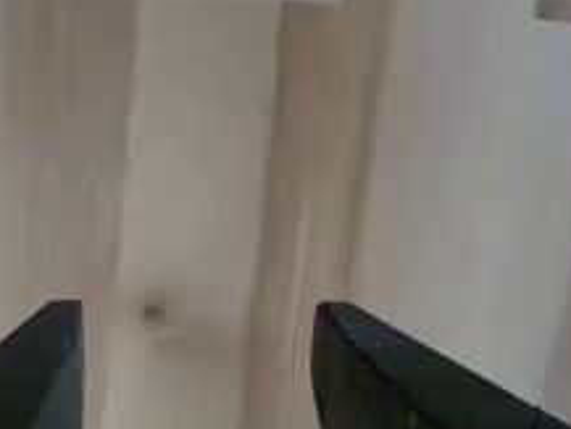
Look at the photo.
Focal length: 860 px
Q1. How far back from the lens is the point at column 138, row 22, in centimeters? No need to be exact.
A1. 18 cm

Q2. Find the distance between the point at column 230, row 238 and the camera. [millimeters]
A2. 198 mm

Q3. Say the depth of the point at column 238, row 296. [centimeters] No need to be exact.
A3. 20 cm

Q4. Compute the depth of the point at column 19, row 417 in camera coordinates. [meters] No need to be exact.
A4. 0.07 m

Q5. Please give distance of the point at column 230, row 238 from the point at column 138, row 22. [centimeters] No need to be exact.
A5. 5 cm

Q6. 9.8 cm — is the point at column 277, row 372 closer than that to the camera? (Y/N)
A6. N

